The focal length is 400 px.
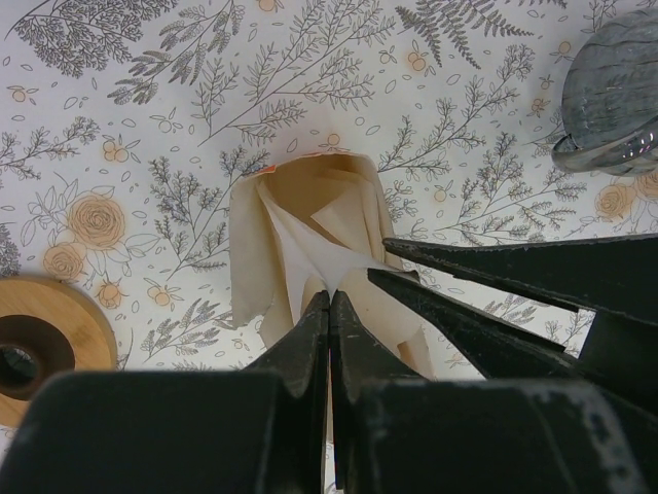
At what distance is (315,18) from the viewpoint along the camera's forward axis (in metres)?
0.267

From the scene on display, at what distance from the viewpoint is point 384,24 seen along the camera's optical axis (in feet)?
0.891

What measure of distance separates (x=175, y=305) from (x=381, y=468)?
303 millimetres

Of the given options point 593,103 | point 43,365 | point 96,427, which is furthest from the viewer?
point 43,365

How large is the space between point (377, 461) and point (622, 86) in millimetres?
296

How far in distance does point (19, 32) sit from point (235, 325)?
0.240 m

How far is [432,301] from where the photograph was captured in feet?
0.426

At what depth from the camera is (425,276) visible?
31.5cm

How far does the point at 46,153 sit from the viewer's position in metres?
0.273

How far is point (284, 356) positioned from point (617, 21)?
1.041ft

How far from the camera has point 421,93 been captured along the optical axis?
0.284 metres

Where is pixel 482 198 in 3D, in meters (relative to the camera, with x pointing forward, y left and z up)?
(0.305, -0.112, 0.038)

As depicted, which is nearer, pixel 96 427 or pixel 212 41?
pixel 96 427

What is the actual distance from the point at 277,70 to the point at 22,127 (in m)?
0.176

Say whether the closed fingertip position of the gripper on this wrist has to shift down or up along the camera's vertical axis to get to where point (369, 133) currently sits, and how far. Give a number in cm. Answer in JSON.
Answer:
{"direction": "up", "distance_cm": 10.2}

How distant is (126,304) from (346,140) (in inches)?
8.03

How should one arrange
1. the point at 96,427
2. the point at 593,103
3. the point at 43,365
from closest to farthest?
the point at 96,427 < the point at 593,103 < the point at 43,365

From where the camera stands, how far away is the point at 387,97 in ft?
0.927

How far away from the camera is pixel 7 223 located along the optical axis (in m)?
0.281

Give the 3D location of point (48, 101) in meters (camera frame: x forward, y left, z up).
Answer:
(0.266, 0.191, 0.098)

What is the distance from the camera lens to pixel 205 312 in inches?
12.14

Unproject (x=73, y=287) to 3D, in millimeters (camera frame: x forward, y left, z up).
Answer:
(295, 194, -29)

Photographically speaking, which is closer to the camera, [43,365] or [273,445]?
[273,445]

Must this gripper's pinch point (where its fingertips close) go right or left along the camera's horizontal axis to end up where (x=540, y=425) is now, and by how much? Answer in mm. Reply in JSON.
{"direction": "right", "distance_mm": 18}

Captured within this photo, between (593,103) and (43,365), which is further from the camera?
(43,365)

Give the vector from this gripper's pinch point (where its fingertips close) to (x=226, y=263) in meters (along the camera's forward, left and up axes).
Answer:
(0.152, 0.079, 0.008)

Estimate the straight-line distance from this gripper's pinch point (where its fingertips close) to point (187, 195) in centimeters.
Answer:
18.2
